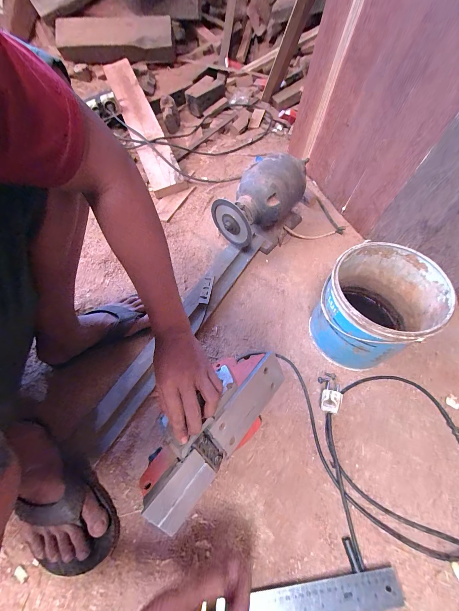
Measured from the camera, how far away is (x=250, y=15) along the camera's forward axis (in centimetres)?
145.0

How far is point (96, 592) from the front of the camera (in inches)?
14.99

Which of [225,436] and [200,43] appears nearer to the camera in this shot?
[225,436]

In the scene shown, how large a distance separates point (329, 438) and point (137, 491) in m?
0.352

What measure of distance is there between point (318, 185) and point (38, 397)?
0.964 meters

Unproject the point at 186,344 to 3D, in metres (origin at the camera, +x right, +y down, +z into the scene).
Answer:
(-0.061, 0.055, 0.358)

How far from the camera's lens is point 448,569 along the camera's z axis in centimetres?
37.8

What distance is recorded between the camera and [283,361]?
20.74 inches

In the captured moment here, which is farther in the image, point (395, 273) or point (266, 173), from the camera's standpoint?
point (266, 173)

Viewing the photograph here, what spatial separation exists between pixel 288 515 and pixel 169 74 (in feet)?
5.401

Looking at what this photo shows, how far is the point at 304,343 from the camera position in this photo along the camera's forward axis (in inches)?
22.12

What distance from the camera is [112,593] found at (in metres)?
0.380

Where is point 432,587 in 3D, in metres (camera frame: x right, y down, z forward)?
(0.297, 0.414, 0.372)

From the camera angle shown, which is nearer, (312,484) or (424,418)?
(312,484)

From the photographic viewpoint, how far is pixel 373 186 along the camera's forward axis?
651 mm

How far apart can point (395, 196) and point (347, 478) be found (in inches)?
23.90

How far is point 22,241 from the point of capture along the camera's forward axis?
0.322 meters

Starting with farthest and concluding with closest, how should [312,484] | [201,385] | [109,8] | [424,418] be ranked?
[109,8]
[424,418]
[312,484]
[201,385]

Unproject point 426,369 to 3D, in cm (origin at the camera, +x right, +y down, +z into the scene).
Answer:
(41.6, 13.5, 53.6)

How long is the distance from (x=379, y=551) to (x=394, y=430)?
0.185m

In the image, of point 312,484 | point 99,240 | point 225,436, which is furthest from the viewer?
point 99,240

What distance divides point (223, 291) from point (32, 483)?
472 mm

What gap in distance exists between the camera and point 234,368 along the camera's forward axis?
0.439m
